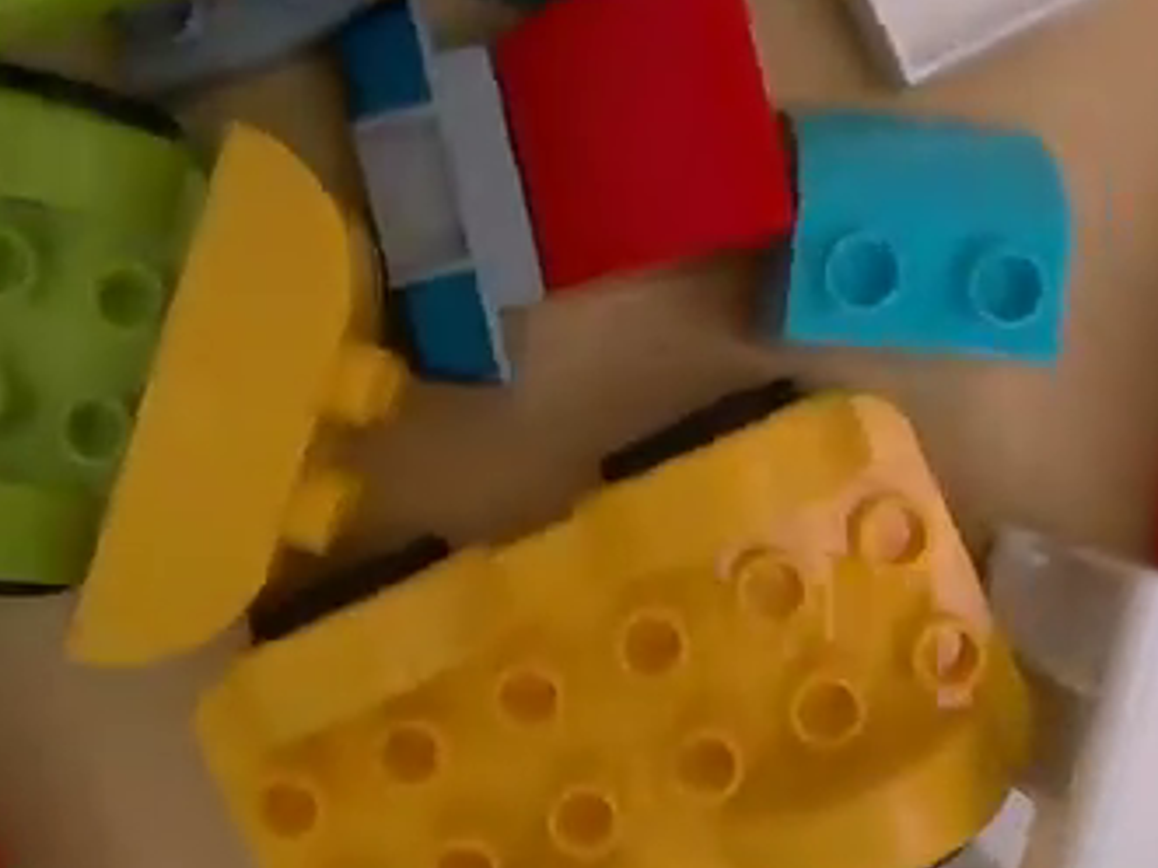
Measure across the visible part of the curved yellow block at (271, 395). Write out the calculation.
True size ≈ 5.3 cm
Endpoints: (193, 646), (331, 202)
Apparent size = sqrt((331 - 193)^2 + (646 - 202)^2) = 465 px
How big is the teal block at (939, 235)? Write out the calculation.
True size ≈ 3.2 cm
Endpoints: (794, 224), (1070, 246)
Apparent size = sqrt((1070 - 794)^2 + (246 - 224)^2) = 277 px
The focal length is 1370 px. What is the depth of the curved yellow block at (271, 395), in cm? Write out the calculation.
Depth = focal length * true size / apparent size = 1370 * 5.3 / 465 = 15.6 cm
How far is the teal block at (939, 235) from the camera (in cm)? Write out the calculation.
Depth = focal length * true size / apparent size = 1370 * 3.2 / 277 = 15.8 cm
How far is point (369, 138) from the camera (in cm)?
17.4
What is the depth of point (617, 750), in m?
0.17
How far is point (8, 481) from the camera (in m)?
0.16
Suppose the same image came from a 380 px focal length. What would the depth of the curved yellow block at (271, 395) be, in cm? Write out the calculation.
Depth = focal length * true size / apparent size = 380 * 5.3 / 465 = 4.3 cm
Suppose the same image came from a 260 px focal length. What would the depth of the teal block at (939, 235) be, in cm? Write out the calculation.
Depth = focal length * true size / apparent size = 260 * 3.2 / 277 = 3.0 cm
